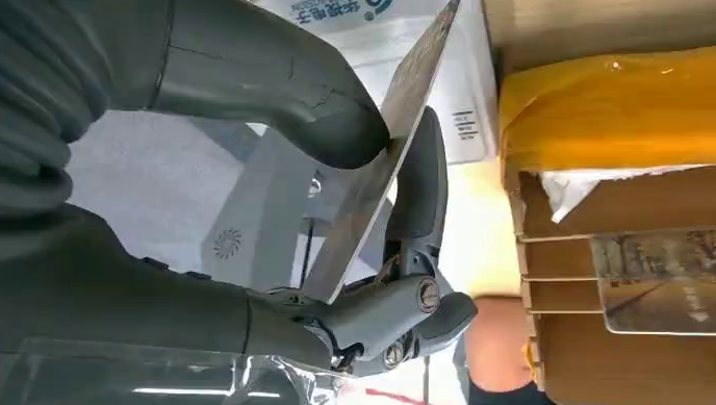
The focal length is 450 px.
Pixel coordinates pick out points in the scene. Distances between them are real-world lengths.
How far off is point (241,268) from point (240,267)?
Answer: 5 mm
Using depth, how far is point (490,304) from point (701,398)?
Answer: 337 mm
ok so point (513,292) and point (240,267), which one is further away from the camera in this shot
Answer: Point (240,267)
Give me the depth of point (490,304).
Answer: 587 mm
